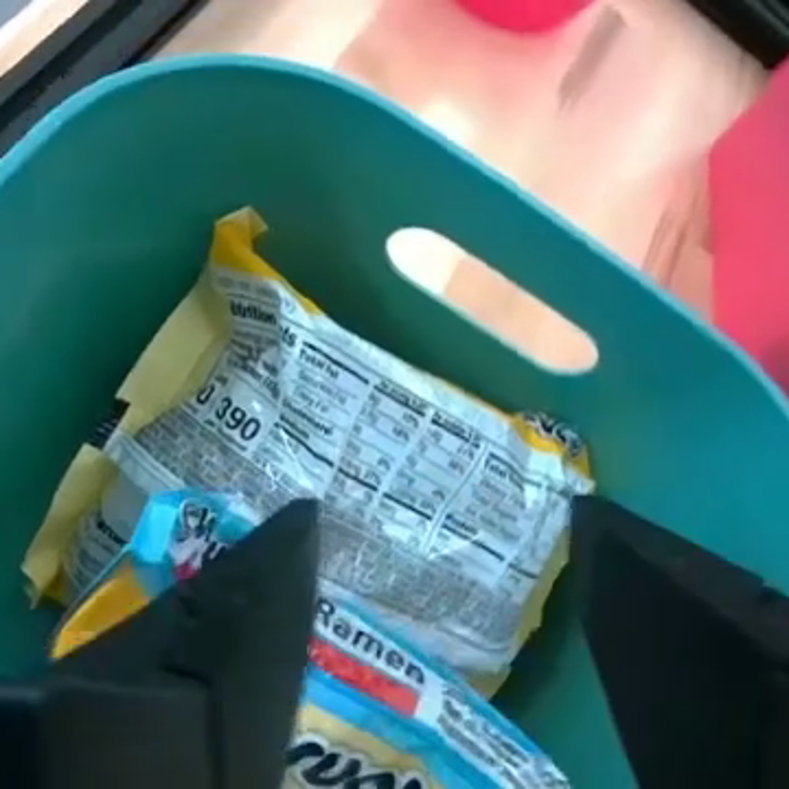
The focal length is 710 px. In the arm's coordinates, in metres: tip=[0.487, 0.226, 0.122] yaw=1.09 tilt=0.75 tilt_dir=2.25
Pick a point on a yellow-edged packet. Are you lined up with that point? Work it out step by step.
Yellow-edged packet: at (358, 483)
Spot straight below the gripper: (335, 565)
Offset right in the picture ≈ 0.003 m
Offset up in the picture ≈ 0.018 m
Picture right, in the arm's axes = (cos(yaw), sin(yaw)) = (cos(1.09), sin(1.09)) = (0.462, 0.887)
Picture up, in the arm's axes = (-sin(yaw), cos(yaw)) = (-0.887, 0.462)
Move = offset right × picture right + offset up × picture up = 0.003 × (0.462, 0.887) + 0.018 × (-0.887, 0.462) = (-0.015, 0.011) m
Goal = tip + move = (0.487, 0.226) + (-0.015, 0.011) = (0.472, 0.237) m
Length of the move = √((-0.015)² + 0.011²) = 0.019 m
Lined up (within 0.02 m)? 0.019 < 0.02, so yes
